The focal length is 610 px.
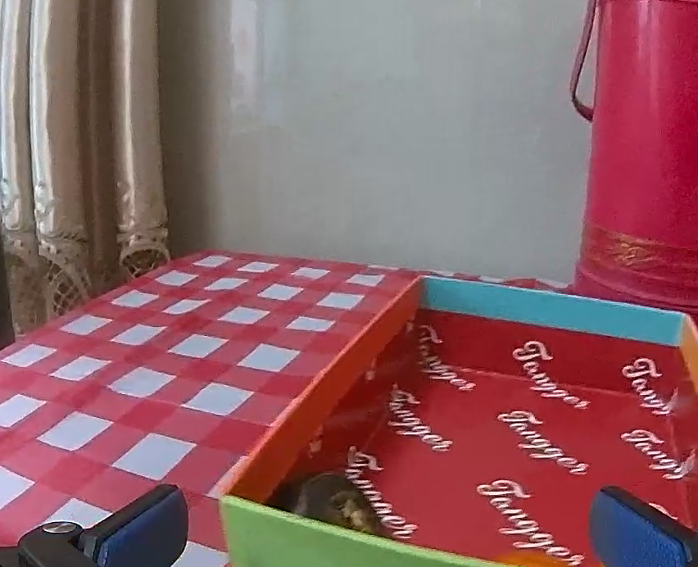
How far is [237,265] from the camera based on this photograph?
599 millimetres

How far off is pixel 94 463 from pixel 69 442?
2.7cm

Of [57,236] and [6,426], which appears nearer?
[6,426]

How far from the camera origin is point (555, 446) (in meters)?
0.287

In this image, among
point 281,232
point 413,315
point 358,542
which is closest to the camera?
point 358,542

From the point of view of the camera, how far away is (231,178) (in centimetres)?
68.1

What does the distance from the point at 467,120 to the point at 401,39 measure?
0.346 feet

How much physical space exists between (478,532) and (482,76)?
0.457 meters

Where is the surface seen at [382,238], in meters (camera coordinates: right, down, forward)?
(0.034, -0.047, 0.638)

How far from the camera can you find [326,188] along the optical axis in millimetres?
646

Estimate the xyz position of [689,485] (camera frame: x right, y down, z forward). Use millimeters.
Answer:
(157, 91, 240)

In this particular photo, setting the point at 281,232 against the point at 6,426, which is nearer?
the point at 6,426

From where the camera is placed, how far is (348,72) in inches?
23.84

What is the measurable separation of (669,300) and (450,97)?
29.2 cm

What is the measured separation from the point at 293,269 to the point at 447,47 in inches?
10.38

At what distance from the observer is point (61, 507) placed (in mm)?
235

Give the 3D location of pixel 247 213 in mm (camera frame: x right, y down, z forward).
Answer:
(-115, -80, 685)

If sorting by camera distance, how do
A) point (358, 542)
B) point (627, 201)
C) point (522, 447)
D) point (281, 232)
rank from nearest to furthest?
point (358, 542) < point (522, 447) < point (627, 201) < point (281, 232)

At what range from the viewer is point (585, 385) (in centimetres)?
34.4

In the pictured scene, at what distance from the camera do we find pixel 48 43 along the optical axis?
0.544 meters

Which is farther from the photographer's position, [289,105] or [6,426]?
[289,105]

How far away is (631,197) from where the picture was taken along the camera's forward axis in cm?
41.3

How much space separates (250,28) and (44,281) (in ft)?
1.155
